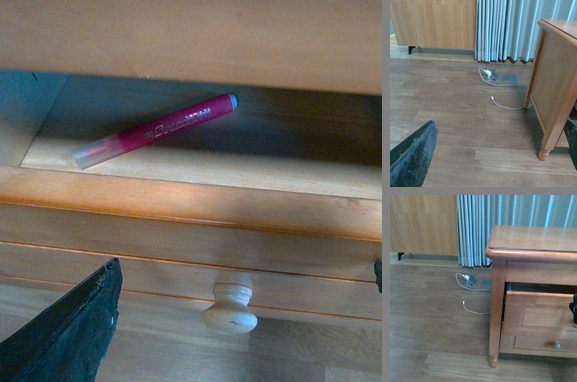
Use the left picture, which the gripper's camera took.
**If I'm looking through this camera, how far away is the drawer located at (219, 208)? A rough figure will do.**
9 cm.

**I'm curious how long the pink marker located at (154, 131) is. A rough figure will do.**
13 cm.

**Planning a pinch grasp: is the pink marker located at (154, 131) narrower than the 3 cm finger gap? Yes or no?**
Yes.

